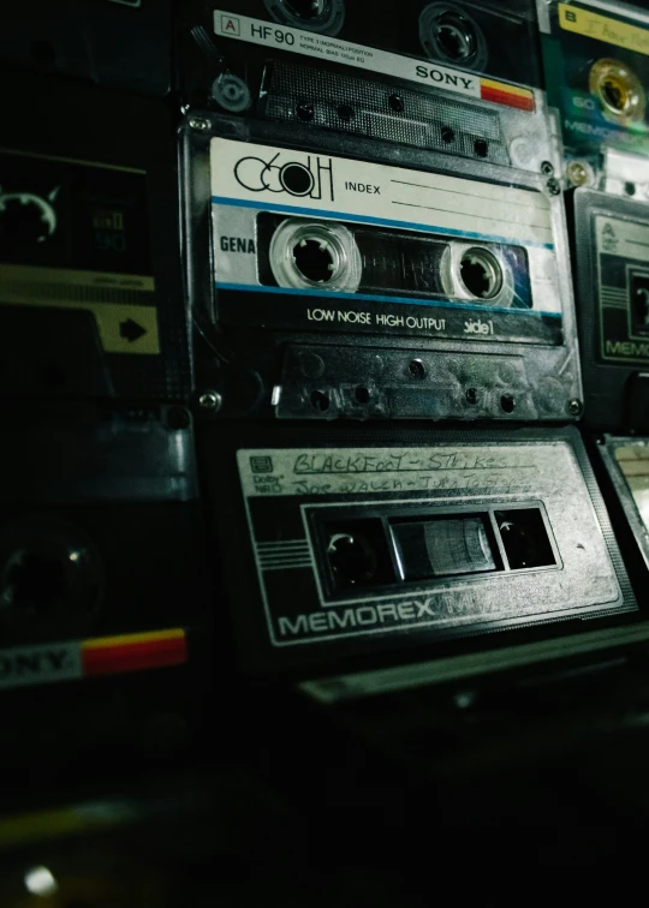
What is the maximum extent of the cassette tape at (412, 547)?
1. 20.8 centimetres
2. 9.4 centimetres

2.

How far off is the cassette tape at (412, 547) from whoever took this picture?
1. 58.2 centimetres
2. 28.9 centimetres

2.

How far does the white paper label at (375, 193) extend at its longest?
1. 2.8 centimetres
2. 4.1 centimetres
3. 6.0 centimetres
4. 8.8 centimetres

4.

